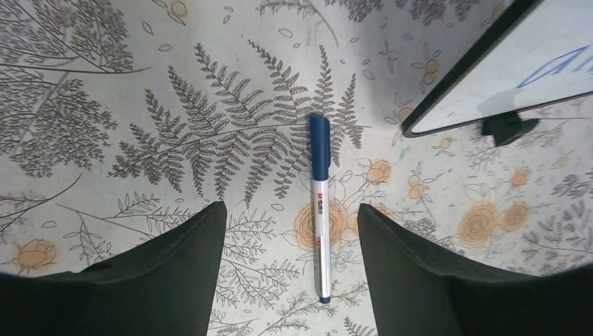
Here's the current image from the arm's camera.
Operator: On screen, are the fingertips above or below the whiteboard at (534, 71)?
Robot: below
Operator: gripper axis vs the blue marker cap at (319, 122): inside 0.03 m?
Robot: yes
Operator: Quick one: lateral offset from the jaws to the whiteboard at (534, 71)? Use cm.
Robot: right by 11.6 cm
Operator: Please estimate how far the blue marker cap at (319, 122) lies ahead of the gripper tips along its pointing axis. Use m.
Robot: 0.061 m
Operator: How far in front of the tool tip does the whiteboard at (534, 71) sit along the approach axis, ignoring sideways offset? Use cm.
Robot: 4.7 cm
